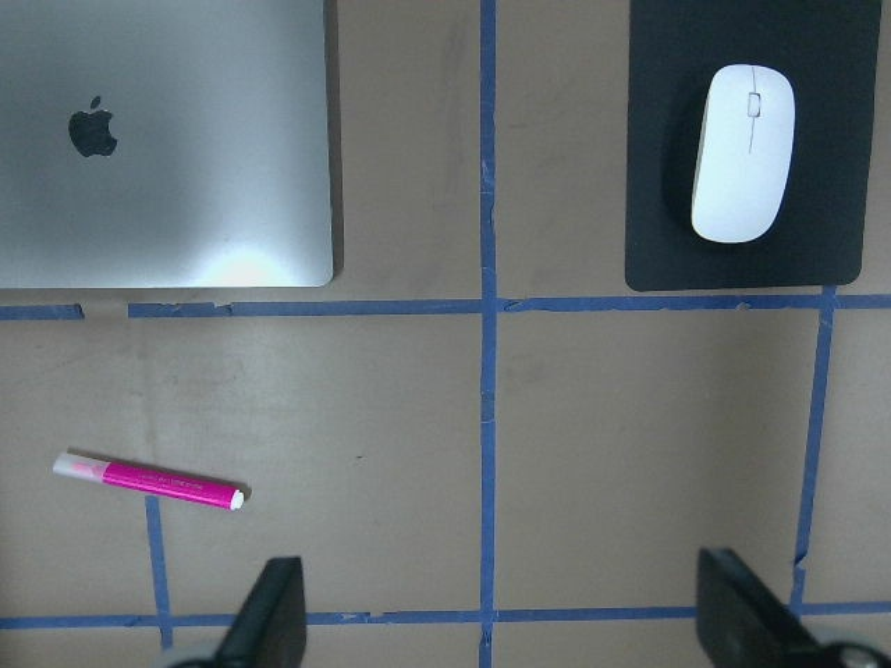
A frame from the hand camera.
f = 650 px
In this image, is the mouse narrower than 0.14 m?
yes
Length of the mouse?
0.113 m
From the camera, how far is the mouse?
0.411 m
